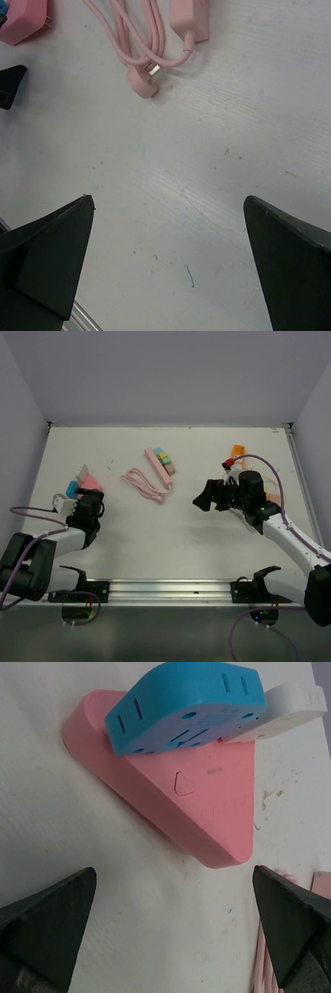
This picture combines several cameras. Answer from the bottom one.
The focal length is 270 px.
> Measure the sideways offset of the blue adapter at [185, 704] from the jaws. [inches] Tell me briefly.
Approximately 0.3 inches to the right.
> the pink triangular socket at [192, 799] or the white plug at [280, 711] closer to fingers
Tell me briefly.
The pink triangular socket is the nearer one.
> Checking: how far is the blue adapter at [185, 704] from my camera right now in inches? Tell me briefly.
3.5 inches from the camera.
